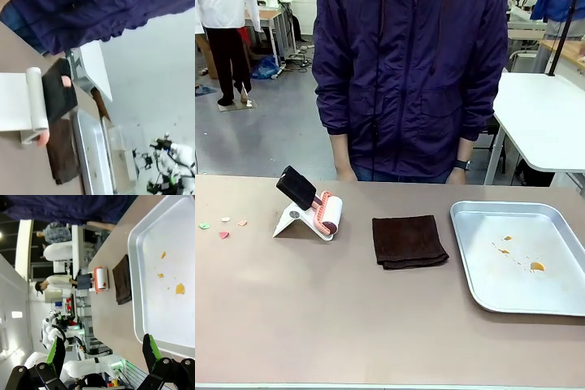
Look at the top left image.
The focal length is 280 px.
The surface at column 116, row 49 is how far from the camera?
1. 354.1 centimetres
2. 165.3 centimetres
1
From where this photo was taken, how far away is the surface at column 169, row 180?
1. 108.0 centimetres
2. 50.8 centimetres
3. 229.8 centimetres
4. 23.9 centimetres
1
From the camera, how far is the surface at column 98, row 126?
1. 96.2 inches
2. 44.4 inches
2
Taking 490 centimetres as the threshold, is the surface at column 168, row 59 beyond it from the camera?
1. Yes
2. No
2
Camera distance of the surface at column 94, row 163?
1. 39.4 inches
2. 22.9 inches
1
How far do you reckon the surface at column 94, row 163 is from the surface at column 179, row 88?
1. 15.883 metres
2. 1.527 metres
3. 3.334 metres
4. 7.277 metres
3
